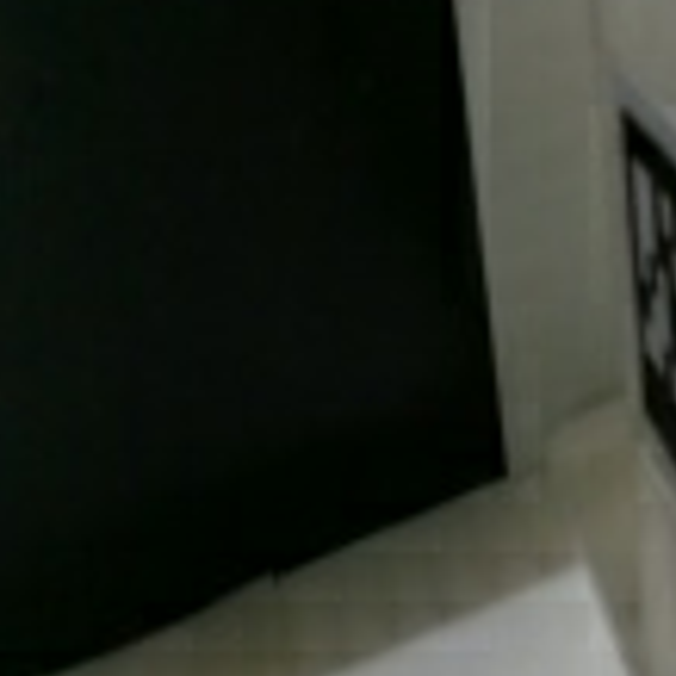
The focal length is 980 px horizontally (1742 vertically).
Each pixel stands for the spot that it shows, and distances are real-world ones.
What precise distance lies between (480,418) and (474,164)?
0.032 meters

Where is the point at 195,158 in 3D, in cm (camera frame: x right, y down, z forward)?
(-2.8, -2.0, 19.6)

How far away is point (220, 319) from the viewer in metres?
0.202

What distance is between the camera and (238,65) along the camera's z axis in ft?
0.635

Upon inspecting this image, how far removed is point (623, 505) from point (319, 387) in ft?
0.211

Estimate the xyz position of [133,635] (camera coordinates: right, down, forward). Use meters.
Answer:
(-0.043, 0.035, 0.212)

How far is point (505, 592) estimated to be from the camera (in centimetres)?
18.6

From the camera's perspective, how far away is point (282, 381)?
0.205 metres

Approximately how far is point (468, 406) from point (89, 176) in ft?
0.264

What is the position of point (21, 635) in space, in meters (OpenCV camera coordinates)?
(-0.065, 0.035, 0.210)

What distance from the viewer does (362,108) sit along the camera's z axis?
0.197 m

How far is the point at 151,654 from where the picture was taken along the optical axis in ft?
0.683

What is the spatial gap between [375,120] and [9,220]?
7.0cm

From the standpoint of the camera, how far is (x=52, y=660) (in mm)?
212

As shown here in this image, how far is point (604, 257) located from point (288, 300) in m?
0.067

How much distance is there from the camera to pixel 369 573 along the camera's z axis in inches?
8.03

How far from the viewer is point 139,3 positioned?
0.191 meters
